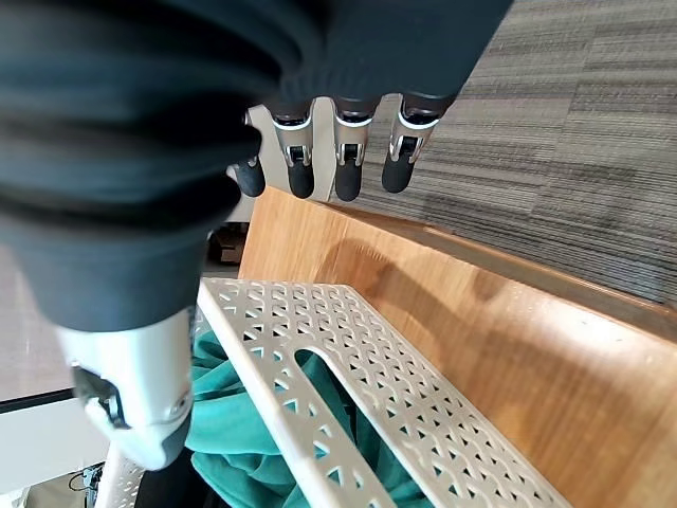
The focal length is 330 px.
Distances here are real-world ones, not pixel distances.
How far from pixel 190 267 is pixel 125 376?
25 mm

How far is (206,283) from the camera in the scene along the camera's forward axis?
165mm

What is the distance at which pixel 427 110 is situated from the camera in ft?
0.320

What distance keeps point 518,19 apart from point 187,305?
0.780 m

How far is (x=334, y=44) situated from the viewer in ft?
0.204

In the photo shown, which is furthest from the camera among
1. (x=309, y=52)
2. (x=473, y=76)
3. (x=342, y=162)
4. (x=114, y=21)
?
(x=473, y=76)

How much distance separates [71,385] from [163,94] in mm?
389

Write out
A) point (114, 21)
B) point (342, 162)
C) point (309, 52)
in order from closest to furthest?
point (114, 21) → point (309, 52) → point (342, 162)

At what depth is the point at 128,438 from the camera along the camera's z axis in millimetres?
73

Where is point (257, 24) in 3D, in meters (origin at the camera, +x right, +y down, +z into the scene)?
(-0.009, -0.036, 0.049)

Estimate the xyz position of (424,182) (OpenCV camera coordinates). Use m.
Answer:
(0.218, -0.184, 0.709)

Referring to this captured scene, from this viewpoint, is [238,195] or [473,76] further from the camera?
[473,76]

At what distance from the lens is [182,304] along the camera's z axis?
0.063 meters

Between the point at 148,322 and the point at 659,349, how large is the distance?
0.603 feet

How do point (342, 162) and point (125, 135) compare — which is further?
point (342, 162)

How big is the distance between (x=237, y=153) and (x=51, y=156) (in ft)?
0.085

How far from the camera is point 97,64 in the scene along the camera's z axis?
0.040m

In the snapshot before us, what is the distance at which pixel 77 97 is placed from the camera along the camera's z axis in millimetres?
42

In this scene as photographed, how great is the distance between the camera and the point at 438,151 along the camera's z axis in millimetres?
689

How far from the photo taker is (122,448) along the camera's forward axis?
76 mm

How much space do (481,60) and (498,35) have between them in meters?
0.046

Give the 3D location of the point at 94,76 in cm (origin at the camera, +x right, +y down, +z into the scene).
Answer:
(-2.7, -2.3, 4.1)
